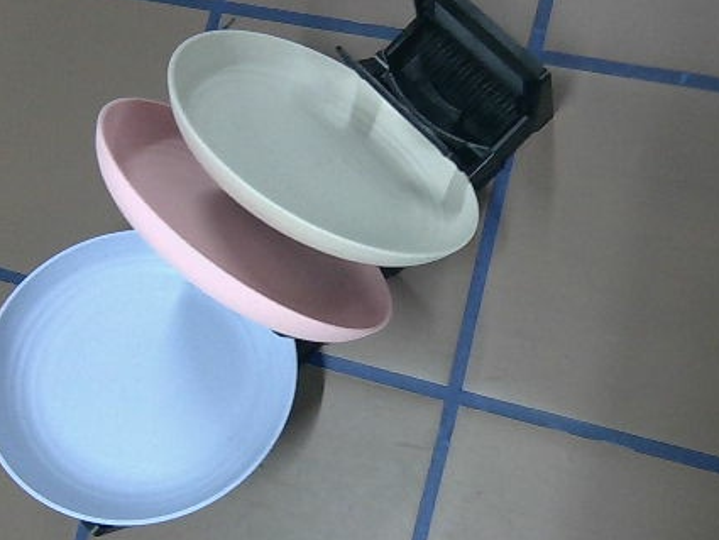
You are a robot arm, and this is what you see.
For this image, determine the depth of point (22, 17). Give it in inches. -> 25 inches
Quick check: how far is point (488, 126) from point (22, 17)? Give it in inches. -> 15 inches
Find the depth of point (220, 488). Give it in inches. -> 19 inches
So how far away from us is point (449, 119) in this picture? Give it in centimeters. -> 52 centimeters
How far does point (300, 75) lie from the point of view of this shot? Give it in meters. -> 0.51 meters
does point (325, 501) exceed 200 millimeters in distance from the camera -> yep
